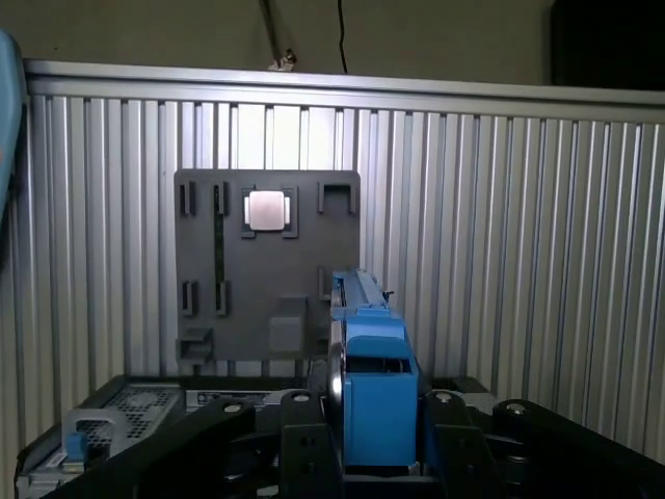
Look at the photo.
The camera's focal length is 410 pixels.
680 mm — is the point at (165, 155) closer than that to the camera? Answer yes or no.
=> Yes.
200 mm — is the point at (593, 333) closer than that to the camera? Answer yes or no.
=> No.
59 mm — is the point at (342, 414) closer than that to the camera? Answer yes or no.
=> No.
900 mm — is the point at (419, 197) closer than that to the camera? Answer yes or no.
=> Yes.
